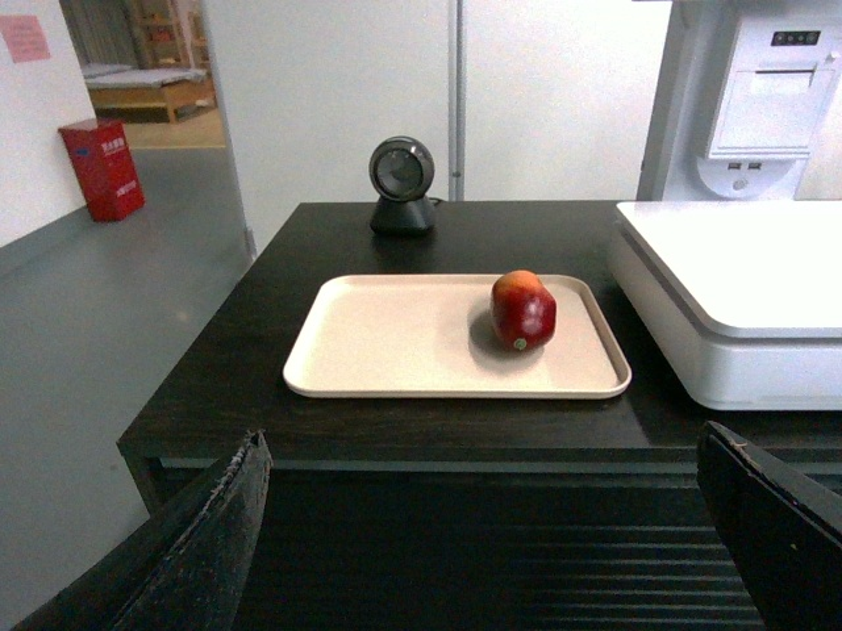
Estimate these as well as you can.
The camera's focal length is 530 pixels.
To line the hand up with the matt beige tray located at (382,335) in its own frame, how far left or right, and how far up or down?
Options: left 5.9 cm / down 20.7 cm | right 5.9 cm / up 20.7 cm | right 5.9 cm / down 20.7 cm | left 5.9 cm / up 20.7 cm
left 5.9 cm / down 20.7 cm
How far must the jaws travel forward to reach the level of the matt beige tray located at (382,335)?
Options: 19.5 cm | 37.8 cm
37.8 cm
